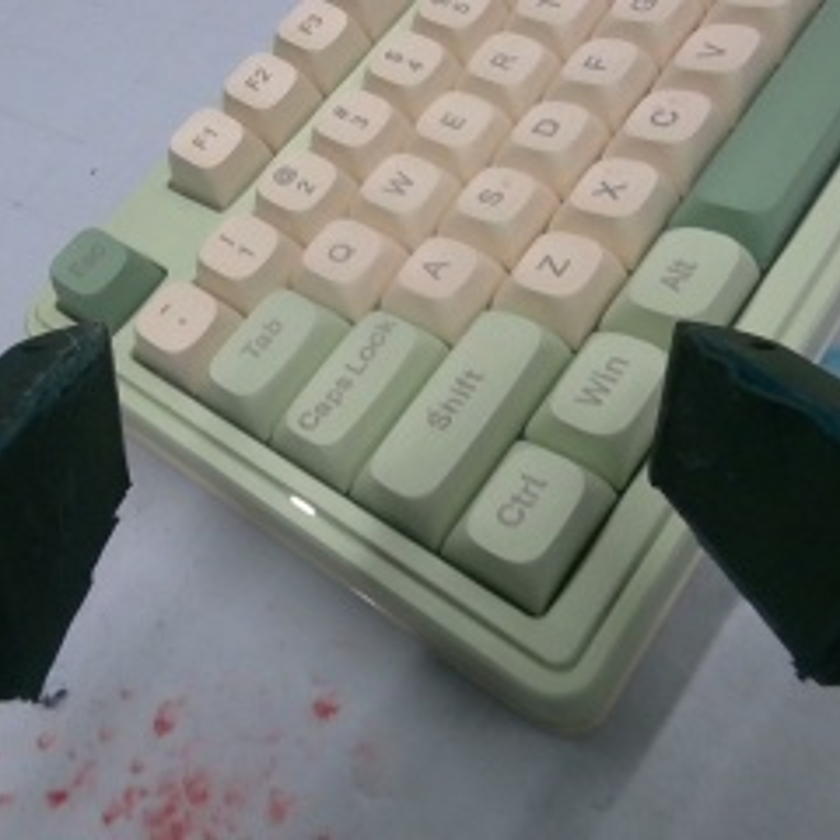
In a horizontally flipped copy of this photo, is the Ctrl key at [537, 512] to the right or left of the green space bar?
right
Suppose the picture is spun 180°: on which side of the Ctrl key at [537, 512] does the green space bar land, right or left?
left
If this picture were rotated 90 degrees counterclockwise, which of the green space bar or the Ctrl key at [537, 512] would be further left?
the green space bar
